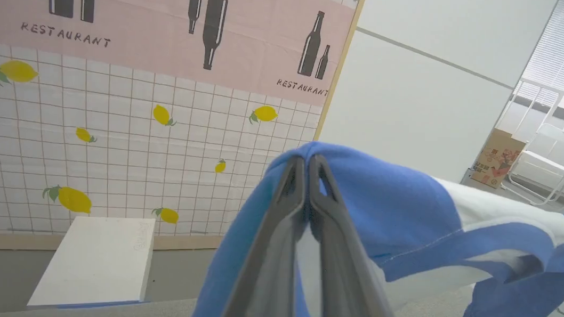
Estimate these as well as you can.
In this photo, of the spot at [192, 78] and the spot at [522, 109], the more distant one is the spot at [522, 109].
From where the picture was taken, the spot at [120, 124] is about 66.8 centimeters away.
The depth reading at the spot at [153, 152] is 72.7 centimeters.
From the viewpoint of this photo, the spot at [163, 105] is 67.5 centimeters away.
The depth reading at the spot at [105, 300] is 59.2 centimeters.
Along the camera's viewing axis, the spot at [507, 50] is 109.7 centimeters out.
